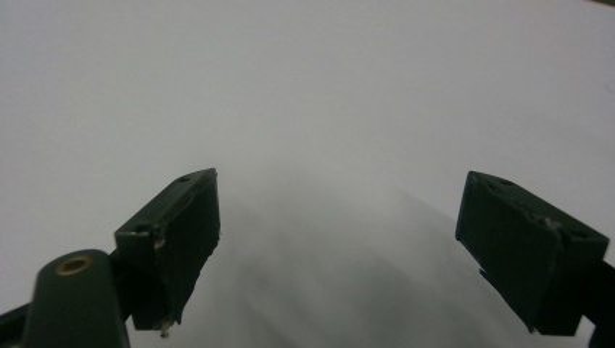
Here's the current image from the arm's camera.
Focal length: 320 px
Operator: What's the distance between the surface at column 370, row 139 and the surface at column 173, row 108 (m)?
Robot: 0.116 m
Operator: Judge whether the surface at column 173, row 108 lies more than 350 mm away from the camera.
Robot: nope
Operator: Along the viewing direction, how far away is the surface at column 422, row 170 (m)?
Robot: 0.170 m
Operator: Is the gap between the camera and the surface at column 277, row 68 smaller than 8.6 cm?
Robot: nope
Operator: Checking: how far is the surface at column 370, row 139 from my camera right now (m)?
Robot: 0.180 m
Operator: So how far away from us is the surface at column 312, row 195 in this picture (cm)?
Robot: 15.5 cm
